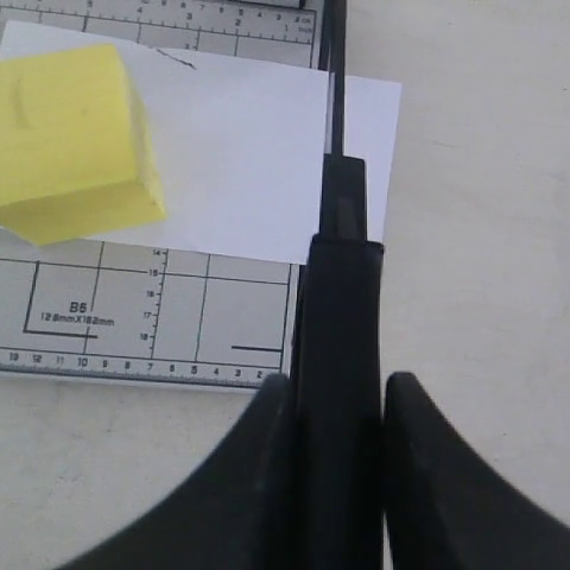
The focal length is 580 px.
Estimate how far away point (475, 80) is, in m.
0.35
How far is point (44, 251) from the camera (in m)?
0.28
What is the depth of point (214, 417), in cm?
30.4
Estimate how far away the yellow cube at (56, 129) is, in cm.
24.6
